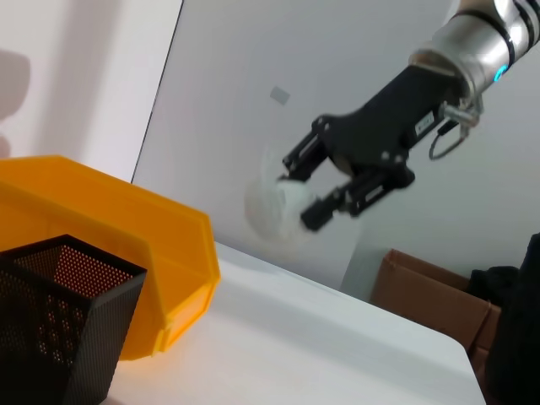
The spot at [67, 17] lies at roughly 23.1 in from the camera.
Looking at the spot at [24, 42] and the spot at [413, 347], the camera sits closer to the spot at [24, 42].
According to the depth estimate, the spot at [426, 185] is 103.2 in from the camera.
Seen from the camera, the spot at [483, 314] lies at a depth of 94.9 in.
